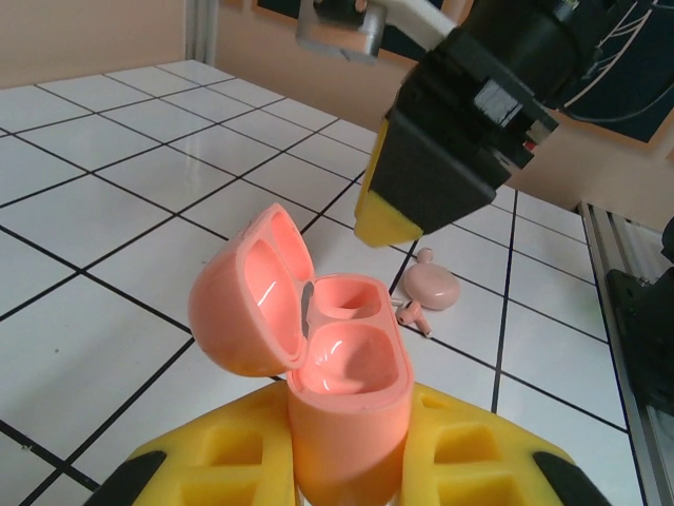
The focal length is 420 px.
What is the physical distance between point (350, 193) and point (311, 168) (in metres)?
0.065

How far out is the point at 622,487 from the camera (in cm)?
26.4

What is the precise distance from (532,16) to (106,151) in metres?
0.406

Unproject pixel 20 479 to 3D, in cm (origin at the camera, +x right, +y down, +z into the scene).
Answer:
(-14.4, 10.2, 18.9)

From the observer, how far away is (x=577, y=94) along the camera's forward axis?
0.600 metres

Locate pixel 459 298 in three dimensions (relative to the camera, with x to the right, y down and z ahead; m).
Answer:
(0.114, 0.040, 0.379)

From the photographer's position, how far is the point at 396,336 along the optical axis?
8.1 cm

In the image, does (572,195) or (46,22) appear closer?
(46,22)

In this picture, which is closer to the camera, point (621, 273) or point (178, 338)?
point (178, 338)

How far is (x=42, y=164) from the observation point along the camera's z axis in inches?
15.03

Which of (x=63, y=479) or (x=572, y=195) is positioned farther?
(x=572, y=195)

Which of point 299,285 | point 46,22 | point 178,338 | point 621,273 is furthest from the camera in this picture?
point 46,22

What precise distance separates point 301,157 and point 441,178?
14.42 inches

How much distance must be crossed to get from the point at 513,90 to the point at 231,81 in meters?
0.626

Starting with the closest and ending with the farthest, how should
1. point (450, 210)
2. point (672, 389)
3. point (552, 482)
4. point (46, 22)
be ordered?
point (552, 482)
point (450, 210)
point (672, 389)
point (46, 22)

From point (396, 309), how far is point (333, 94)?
510 millimetres

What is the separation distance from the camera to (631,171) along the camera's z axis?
619 mm

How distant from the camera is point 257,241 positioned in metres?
0.075

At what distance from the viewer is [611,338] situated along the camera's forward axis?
1.266 feet

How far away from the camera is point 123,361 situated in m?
0.248

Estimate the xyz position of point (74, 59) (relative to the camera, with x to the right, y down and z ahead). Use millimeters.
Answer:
(-370, -277, 584)

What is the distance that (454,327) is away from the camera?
346mm

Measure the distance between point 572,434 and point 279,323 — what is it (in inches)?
11.80
